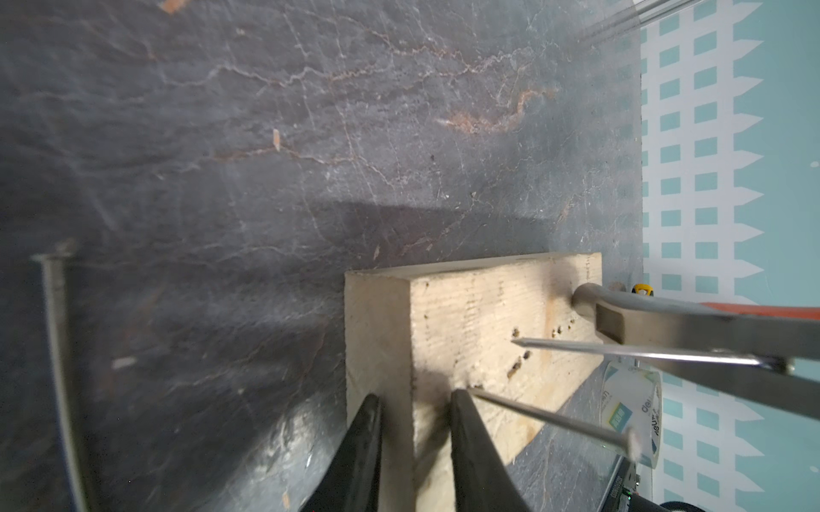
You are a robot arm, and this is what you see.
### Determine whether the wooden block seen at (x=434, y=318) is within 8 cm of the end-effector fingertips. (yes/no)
Yes

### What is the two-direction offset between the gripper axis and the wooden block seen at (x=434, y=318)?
0.6 cm right, then 2.9 cm up

